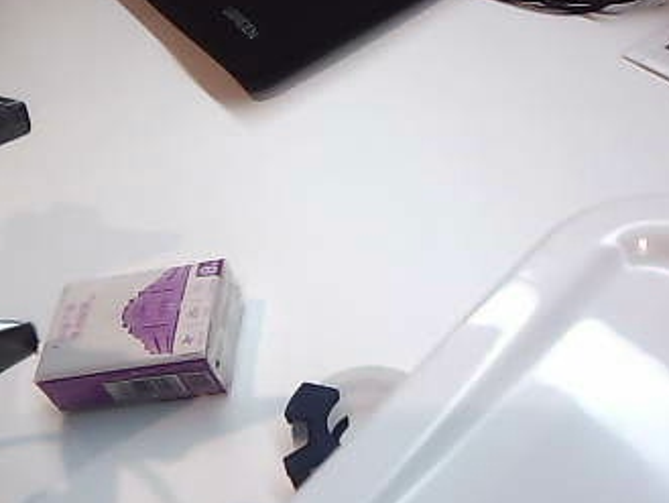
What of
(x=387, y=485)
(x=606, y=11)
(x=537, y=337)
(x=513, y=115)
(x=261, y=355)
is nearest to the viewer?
(x=387, y=485)

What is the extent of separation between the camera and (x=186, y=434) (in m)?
0.342

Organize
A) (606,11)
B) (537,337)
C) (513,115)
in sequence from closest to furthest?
(537,337) → (513,115) → (606,11)

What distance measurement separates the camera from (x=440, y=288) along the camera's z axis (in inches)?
14.26

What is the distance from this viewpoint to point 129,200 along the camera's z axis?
1.524 feet

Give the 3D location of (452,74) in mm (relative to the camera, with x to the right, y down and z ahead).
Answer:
(56, -84, 462)

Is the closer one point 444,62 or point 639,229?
point 639,229

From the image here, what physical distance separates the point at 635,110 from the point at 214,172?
192 mm

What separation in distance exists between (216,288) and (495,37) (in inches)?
8.15

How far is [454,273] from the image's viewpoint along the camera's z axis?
36.6cm

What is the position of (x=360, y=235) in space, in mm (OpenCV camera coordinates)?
(11, -7, 397)

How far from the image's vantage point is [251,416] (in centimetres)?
34.0

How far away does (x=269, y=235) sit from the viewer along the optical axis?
413 mm

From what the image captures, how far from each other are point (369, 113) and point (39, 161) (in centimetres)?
19.2

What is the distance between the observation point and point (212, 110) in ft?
1.646

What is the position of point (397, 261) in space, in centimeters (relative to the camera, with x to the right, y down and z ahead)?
(2.5, 0.4, 37.9)

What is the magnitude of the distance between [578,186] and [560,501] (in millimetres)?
144

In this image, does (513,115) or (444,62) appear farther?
(444,62)

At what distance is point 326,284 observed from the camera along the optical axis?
382 millimetres

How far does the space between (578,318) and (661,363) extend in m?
0.033

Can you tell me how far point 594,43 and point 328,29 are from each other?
131mm

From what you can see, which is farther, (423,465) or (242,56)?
(242,56)

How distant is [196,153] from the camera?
0.477 meters
